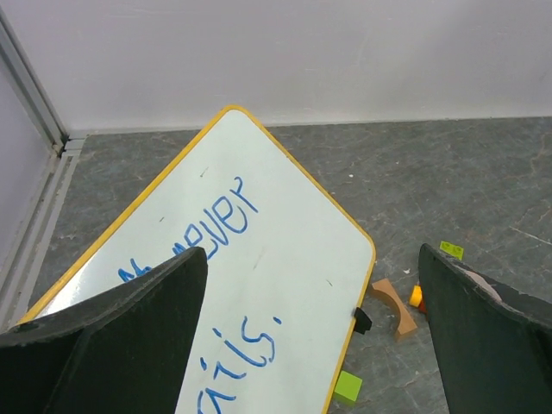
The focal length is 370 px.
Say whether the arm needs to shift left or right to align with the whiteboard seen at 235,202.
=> Left
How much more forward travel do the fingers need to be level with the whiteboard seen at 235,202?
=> About 6.8 in
